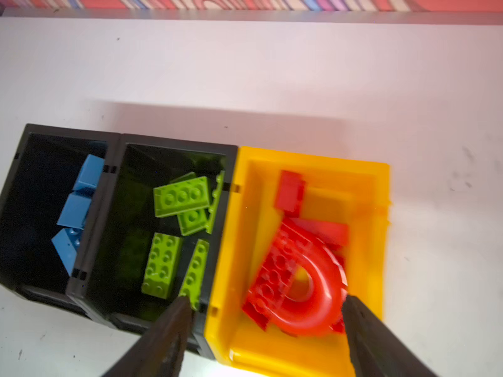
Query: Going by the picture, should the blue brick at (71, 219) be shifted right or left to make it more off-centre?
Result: left
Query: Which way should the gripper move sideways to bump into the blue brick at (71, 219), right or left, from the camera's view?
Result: left
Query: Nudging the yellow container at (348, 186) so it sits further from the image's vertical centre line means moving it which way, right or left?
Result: right
